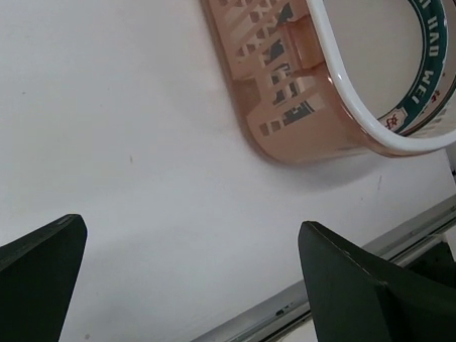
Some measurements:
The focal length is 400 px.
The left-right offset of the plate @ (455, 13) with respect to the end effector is 234 millimetres to the right.
